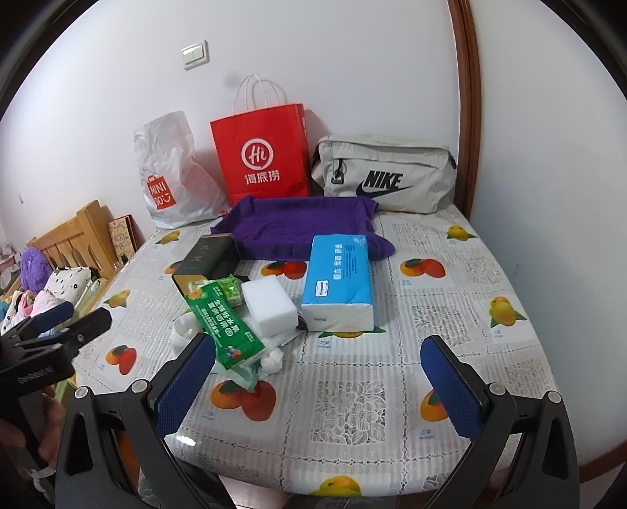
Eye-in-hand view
Comparing the blue tissue pack at pixel 339,280 with the grey Nike bag at pixel 386,175, the nearer to the camera is the blue tissue pack.
Going straight from the green packet at pixel 225,323 to the white MINISO bag at pixel 168,175 covers 45.8 centimetres.
In terms of distance to the camera, between the green packet at pixel 225,323 and the white MINISO bag at pixel 168,175 the larger belongs to the white MINISO bag.
The distance between the camera and the white sponge block at pixel 270,307 comes out to 27.5 centimetres.
The depth of the spot at 120,224 exceeds that of the dark tin at pixel 207,259 by 39.7 centimetres.
The z-distance from the camera to the purple towel at pixel 298,227 is 53.4 centimetres.
The red paper bag at pixel 262,156 sits deeper in the scene than the spot at 434,243, by 10.8 centimetres.
In this image, the depth of the spot at 395,107 is roughly 56.0 centimetres.
